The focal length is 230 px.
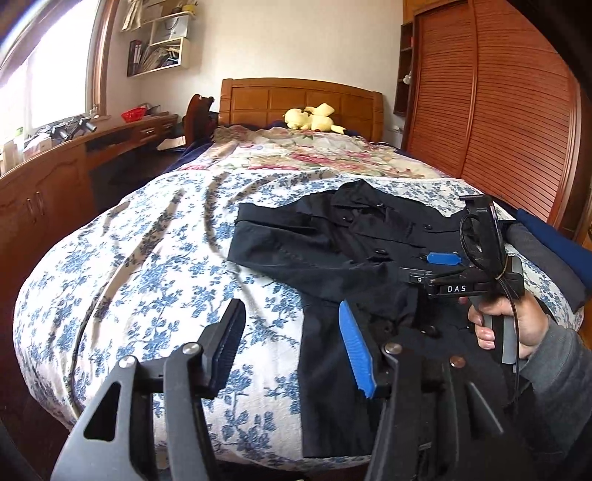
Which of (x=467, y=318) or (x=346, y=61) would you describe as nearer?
(x=467, y=318)

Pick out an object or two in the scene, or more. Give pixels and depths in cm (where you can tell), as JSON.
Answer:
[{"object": "slatted reddish wooden wardrobe", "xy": [500, 110]}, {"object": "wooden headboard", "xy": [299, 100], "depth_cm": 165.3}, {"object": "yellow plush toy", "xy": [315, 116], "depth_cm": 160.6}, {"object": "cluttered wooden bench", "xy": [73, 148]}, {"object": "blue-and-white floral bedspread", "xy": [148, 259], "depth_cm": 33.4}, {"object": "pink-flowered quilt", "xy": [315, 155]}]

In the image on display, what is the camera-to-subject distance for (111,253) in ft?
1.062

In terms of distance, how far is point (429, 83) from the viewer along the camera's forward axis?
1.145m

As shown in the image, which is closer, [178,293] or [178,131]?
[178,293]

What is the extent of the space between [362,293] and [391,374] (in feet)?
0.693

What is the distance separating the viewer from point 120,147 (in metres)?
0.959

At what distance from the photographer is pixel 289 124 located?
1578mm

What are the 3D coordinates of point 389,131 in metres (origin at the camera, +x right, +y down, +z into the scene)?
(0.955, -1.147, 1.920)

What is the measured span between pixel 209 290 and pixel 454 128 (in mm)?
1564

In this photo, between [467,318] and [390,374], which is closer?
[390,374]

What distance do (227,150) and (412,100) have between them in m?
1.497

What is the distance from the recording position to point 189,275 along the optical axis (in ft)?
1.045

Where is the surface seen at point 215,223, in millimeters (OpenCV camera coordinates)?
(-165, -48, 457)

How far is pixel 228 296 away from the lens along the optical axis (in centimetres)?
28.8

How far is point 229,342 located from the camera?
0.287 feet

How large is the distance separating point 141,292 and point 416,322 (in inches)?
14.42

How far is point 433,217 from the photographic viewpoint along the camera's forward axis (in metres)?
0.543
